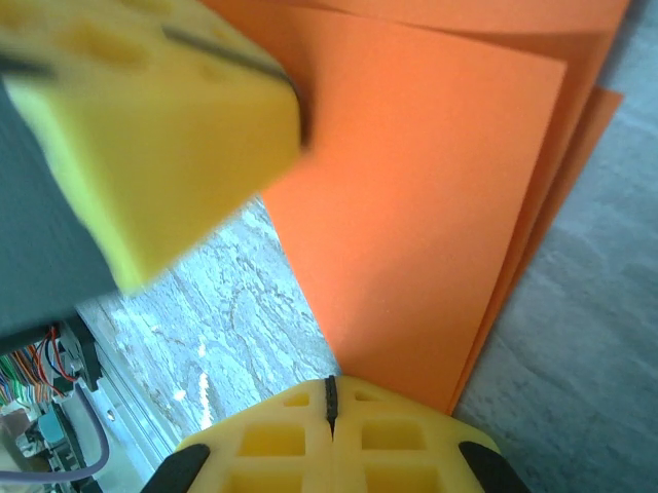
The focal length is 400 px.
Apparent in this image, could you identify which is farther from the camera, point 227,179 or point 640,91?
point 227,179

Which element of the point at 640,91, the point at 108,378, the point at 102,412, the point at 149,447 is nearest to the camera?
the point at 640,91

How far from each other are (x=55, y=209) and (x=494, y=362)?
0.067 metres

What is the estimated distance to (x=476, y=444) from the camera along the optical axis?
0.062 m

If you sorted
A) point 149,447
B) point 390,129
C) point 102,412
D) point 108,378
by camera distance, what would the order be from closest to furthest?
1. point 390,129
2. point 149,447
3. point 108,378
4. point 102,412

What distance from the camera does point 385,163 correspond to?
0.213ft

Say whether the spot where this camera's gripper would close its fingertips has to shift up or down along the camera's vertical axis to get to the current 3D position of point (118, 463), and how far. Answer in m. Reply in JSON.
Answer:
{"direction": "down", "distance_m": 0.192}

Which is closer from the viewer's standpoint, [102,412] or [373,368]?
[373,368]

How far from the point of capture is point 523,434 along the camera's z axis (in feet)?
0.210

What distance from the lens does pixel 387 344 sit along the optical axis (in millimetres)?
77

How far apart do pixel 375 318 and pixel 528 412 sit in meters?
0.029

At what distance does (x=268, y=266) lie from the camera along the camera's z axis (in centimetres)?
10.0

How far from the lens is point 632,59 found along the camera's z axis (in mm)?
40

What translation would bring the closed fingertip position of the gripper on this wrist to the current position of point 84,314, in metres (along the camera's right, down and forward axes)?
(-0.188, 0.016, 0.209)

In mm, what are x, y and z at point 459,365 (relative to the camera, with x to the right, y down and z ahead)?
(21, 20, 67)

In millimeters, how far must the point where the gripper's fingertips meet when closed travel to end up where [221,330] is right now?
54

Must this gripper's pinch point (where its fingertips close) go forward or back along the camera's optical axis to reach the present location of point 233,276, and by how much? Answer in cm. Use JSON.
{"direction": "forward", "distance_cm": 2.2}

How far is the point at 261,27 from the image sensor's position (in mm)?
72

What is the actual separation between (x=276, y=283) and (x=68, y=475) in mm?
330

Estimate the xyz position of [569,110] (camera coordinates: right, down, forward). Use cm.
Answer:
(2.7, -1.6, 4.5)

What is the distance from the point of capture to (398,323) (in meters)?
0.073

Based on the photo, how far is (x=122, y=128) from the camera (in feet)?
0.160

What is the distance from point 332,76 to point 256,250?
0.049m

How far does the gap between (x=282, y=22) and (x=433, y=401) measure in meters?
0.073

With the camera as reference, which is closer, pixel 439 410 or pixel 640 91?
pixel 640 91

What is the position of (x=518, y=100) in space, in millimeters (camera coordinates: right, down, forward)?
(23, -18, 48)

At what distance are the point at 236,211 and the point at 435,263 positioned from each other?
0.035 metres
